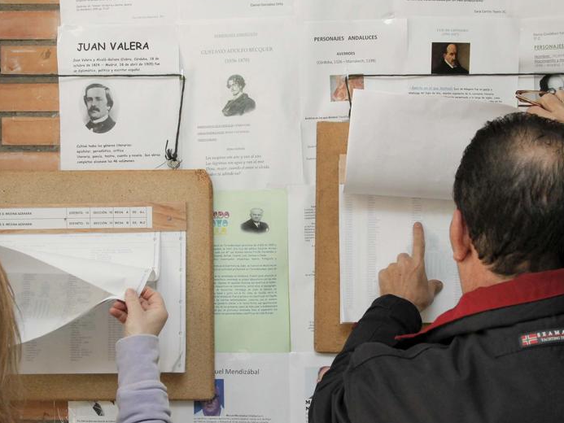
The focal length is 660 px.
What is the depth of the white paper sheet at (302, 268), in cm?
153.2
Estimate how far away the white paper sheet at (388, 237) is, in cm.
148.4
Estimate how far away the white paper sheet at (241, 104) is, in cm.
153.5
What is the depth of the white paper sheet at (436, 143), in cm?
140.9
